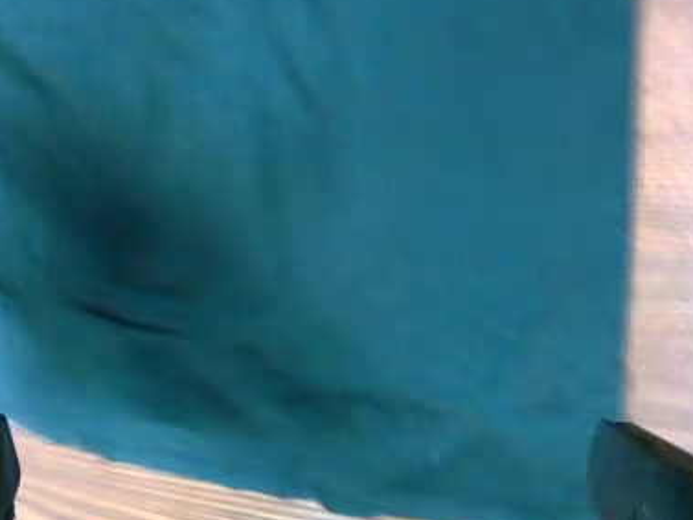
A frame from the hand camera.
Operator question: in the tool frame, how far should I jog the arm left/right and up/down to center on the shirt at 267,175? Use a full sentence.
The sideways and vertical offset from the gripper's axis to the shirt at 267,175 is 2.9 cm left and 4.0 cm down.
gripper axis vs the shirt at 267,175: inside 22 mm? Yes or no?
No.
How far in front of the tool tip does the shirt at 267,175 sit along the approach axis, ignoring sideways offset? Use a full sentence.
Measured along the approach axis, the fingertips are short of the shirt at 267,175 by 24.2 cm.
